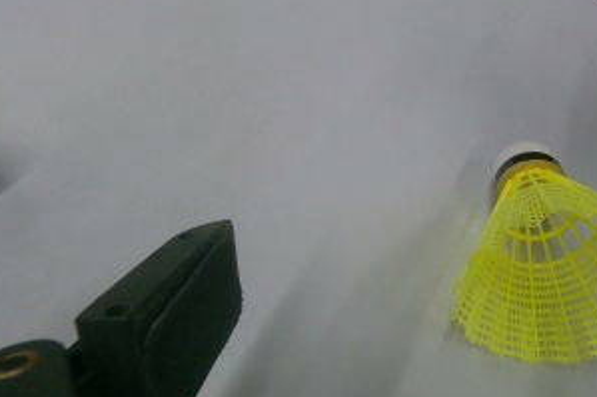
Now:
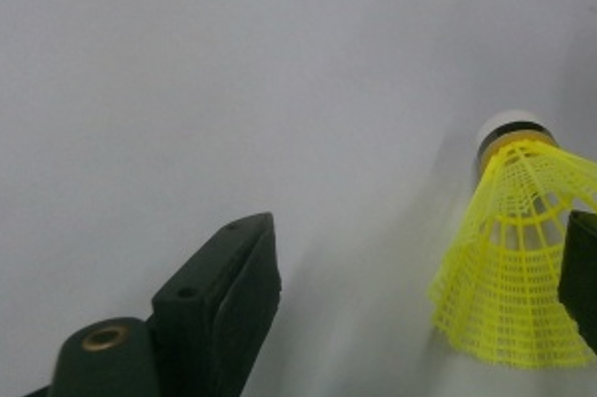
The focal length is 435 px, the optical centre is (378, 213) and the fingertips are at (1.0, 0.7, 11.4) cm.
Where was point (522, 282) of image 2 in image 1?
[528, 290]
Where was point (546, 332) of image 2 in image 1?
[547, 333]
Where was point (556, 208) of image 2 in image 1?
[560, 228]
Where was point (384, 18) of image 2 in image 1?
[417, 51]
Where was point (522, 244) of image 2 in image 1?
[530, 257]
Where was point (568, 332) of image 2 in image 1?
[565, 334]
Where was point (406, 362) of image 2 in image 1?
[422, 352]
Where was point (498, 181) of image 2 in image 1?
[515, 201]
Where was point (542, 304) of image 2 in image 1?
[545, 309]
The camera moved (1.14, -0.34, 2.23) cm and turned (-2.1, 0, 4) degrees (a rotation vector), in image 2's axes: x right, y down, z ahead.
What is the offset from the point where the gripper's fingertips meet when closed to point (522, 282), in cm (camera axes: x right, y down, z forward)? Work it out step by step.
Same point in image 1: (528, 290)
Lens distortion: small
With the camera's turn undone = (528, 290) rotated by (2.1, 0, -4) degrees = (532, 263)
Disparity in y = 263 - 282 = -19 px
Pixels from centre = 263 - 213 = 50 px
Depth = (focal length × move down - pixels from centre × move ahead) / disparity = (435 × (-0.34) - 50 × 2.23) / (-19) = (-147.9 - 111.5) / (-19) = -259.4 / (-19) = 13.7 cm
Right of the camera = (x - centre x) × depth / focal length = (522 - 378) × 13.7 / 435 = 4.5 cm
Down from the camera = (y - centre y) × depth / focal length = (282 - 213) × 13.7 / 435 = 2.2 cm
From the fingertips = (right, down, depth) - fingertips = (4.5, 2.2, 13.7) - (1.0, 0.7, 11.4) = (3.5, 1.5, 2.3) cm
Between the fingers? no
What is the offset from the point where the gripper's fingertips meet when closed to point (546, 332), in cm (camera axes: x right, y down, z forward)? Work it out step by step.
Same point in image 1: (547, 333)
Lens distortion: small
With the camera's turn undone = (547, 333) rotated by (2.1, 0, -4) degrees = (553, 304)
Disparity in y = 304 - 332 = -28 px
Pixels from centre = 304 - 213 = 91 px
Depth = (focal length × move down - pixels from centre × move ahead) / disparity = (435 × (-0.34) - 91 × 2.23) / (-28) = (-147.9 - 202.93) / (-28) = -350.83 / (-28) = 12.5 cm
Right of the camera = (x - centre x) × depth / focal length = (546 - 378) × 12.5 / 435 = 4.8 cm
Down from the camera = (y - centre y) × depth / focal length = (332 - 213) × 12.5 / 435 = 3.4 cm
From the fingertips = (right, down, depth) - fingertips = (4.8, 3.4, 12.5) - (1.0, 0.7, 11.4) = (3.8, 2.7, 1.1) cm
Between the fingers? no
